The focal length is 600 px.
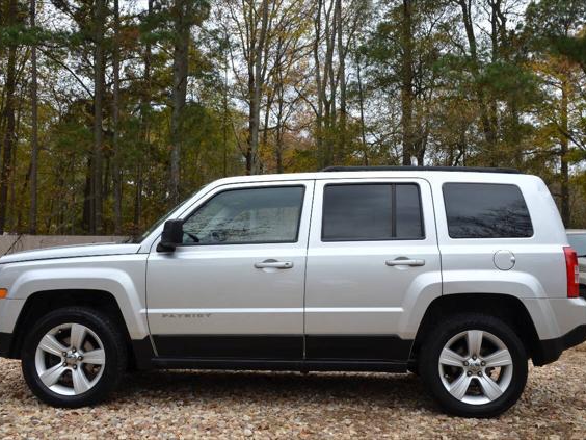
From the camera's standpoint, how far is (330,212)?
16.2 ft

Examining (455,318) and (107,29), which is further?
(107,29)

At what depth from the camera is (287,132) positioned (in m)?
36.6

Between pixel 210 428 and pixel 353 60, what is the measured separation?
2453 cm

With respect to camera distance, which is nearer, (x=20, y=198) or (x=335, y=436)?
(x=335, y=436)

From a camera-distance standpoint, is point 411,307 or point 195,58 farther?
point 195,58

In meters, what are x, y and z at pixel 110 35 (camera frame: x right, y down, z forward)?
(-6.61, -6.67, 21.57)

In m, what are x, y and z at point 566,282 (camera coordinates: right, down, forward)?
(2.12, 0.48, 4.66)

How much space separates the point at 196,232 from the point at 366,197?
144 centimetres

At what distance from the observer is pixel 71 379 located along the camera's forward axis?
492cm

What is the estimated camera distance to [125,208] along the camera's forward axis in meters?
34.6

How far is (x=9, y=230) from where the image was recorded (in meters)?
43.8

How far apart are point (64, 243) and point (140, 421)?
18313 mm

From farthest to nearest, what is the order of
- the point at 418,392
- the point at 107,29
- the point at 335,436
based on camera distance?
the point at 107,29, the point at 418,392, the point at 335,436

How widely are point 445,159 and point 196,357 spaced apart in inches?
713

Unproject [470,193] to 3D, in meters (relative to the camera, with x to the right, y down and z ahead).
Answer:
(1.46, -0.21, 4.96)

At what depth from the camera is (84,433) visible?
14.0ft

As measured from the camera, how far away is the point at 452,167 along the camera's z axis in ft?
16.8

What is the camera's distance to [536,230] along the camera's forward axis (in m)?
4.78

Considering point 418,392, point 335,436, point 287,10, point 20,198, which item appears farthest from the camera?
point 20,198

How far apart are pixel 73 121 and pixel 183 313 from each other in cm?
2493

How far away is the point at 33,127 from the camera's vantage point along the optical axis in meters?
23.6

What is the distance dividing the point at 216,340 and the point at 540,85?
1806 cm
